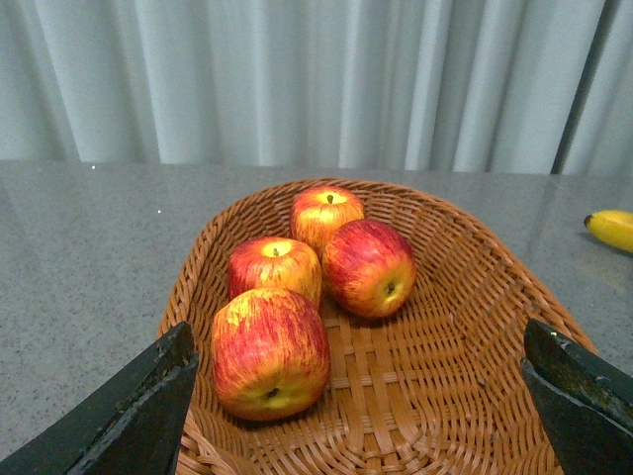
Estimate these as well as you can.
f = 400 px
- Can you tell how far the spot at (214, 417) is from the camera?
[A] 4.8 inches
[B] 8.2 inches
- [B]
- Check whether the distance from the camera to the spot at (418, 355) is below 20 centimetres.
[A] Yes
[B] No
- [B]
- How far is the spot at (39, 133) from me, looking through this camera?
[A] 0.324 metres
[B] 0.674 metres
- [B]
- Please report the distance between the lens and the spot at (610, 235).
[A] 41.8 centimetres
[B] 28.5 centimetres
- [A]
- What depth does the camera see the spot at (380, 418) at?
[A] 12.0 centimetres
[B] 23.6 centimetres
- [B]
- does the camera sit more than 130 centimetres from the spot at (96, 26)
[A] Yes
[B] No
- [B]
